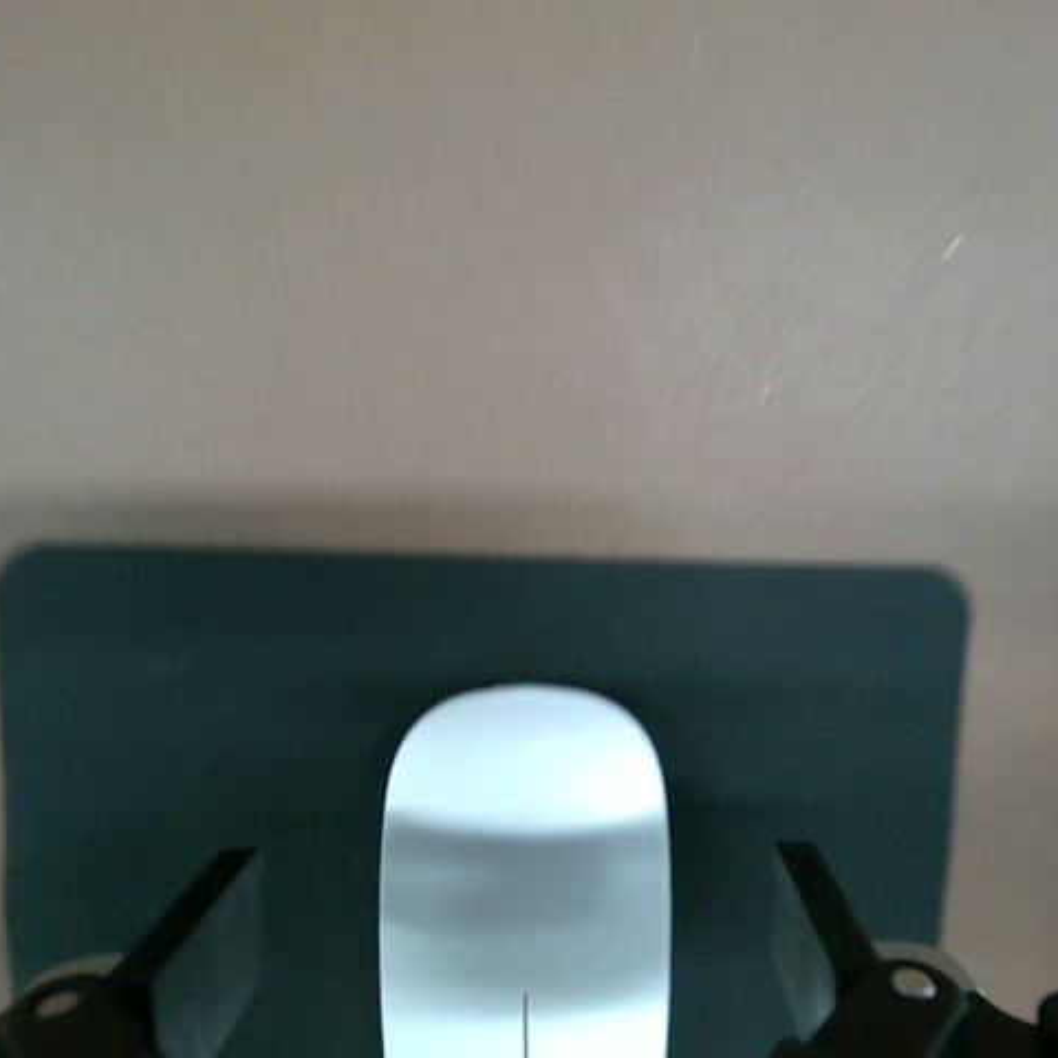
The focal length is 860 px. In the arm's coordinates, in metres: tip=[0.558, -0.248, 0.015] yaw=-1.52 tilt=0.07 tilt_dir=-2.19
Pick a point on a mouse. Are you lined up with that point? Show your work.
Mouse: pixel (523, 893)
Going straight down, the gripper lands at: (524, 839)
Offset right in the image ≈ -0.001 m
Offset up in the image ≈ -0.011 m
Image right, in the arm's axes = (cos(yaw), sin(yaw)) = (cos(-1.52), sin(-1.52)) = (0.051, -0.999)
Image up, in the arm's axes = (-sin(yaw), cos(yaw)) = (0.999, 0.051)
Move = offset right · image right + offset up · image up = -0.001 · (0.051, -0.999) + (-0.011) · (0.999, 0.051) = (-0.011, 0.000) m
New position = tip + move = (0.558, -0.248) + (-0.011, 0.000) = (0.547, -0.248) m
Length of the move = √((-0.011)² + 0.000²) = 0.011 m
Lined up (within 0.02 m)? 0.011 < 0.02, so yes
